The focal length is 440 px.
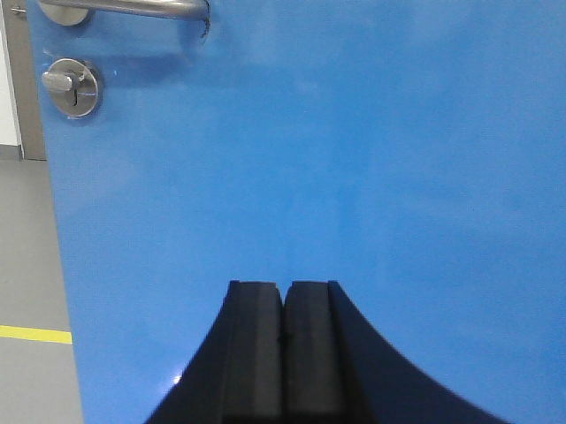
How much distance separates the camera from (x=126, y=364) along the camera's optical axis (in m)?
0.538

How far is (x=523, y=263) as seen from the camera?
437mm

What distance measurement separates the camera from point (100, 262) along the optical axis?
1.583 feet

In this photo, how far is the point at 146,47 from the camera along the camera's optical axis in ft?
1.265

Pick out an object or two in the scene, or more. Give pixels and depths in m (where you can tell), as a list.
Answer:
- lever handle (125, 10)
- blue door (309, 159): 0.412 m

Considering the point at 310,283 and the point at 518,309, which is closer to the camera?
the point at 310,283

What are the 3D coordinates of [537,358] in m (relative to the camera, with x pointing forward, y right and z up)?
(0.484, 0.282, -0.180)

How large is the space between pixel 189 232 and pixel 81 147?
0.438 feet

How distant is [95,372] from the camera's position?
54.8cm

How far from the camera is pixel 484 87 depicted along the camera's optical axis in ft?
1.227

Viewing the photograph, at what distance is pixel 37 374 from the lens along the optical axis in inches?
51.91

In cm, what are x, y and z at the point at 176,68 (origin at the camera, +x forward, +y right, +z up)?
(39.0, -9.3, 11.3)

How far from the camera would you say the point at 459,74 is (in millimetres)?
371

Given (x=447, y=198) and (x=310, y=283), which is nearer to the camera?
(x=310, y=283)

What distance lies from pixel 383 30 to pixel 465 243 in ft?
0.720

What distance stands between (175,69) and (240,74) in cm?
5.8

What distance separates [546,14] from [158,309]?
470 mm
